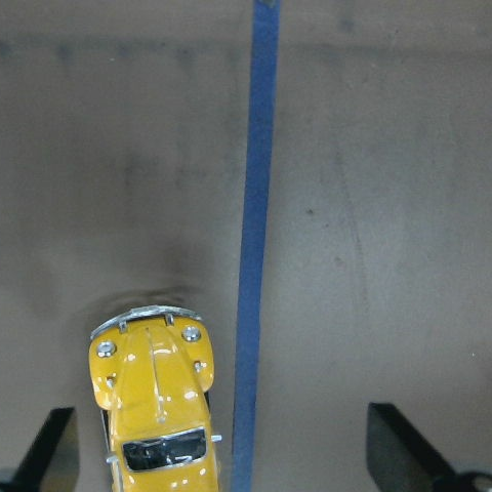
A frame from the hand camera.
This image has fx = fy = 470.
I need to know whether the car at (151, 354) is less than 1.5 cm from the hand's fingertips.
No.
